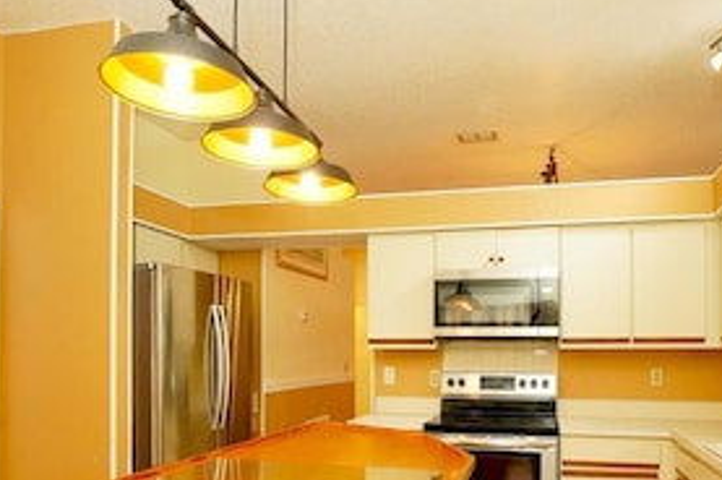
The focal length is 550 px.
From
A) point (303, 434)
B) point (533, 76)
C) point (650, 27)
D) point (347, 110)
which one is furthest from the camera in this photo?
point (347, 110)

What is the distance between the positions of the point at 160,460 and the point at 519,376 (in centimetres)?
233

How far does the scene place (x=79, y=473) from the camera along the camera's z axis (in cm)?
286

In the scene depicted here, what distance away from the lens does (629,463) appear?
9.21 ft

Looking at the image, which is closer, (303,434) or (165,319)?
(303,434)

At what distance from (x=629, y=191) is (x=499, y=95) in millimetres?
997

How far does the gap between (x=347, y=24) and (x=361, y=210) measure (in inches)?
50.7

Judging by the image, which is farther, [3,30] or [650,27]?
[3,30]

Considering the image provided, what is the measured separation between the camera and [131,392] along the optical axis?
316 centimetres

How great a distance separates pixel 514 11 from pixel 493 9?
0.10 m

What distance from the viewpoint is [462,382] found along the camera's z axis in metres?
3.73

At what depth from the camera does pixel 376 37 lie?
10.0 feet

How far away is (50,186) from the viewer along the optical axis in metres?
3.19

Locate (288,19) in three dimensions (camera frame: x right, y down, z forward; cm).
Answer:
(-30, -99, 298)

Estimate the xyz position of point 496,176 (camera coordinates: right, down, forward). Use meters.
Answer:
(1.26, -0.50, 5.02)

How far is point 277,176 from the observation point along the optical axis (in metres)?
2.33

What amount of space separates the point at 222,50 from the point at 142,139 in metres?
2.78

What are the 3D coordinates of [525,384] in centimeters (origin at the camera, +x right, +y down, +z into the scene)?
(116, 102, 359)

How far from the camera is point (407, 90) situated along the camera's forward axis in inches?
140

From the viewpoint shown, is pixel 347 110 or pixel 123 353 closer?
pixel 123 353

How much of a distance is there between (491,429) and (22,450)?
2.55 metres

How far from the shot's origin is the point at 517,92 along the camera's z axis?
347cm

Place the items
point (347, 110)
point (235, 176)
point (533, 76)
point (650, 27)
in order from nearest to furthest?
point (650, 27) → point (533, 76) → point (347, 110) → point (235, 176)
